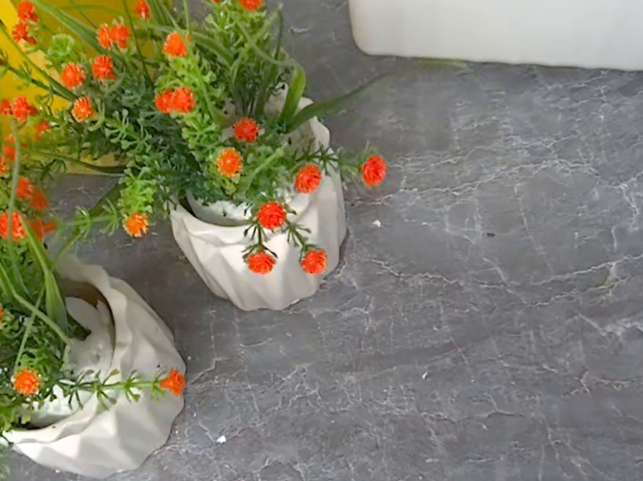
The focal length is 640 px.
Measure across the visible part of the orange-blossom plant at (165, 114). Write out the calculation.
True size ≈ 9.8 cm
Edges: (71, 160), (290, 56)
Apparent size = sqrt((290 - 71)^2 + (160 - 56)^2) = 242 px
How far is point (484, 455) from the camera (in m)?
0.31
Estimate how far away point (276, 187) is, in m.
0.22
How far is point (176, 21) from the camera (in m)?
0.24
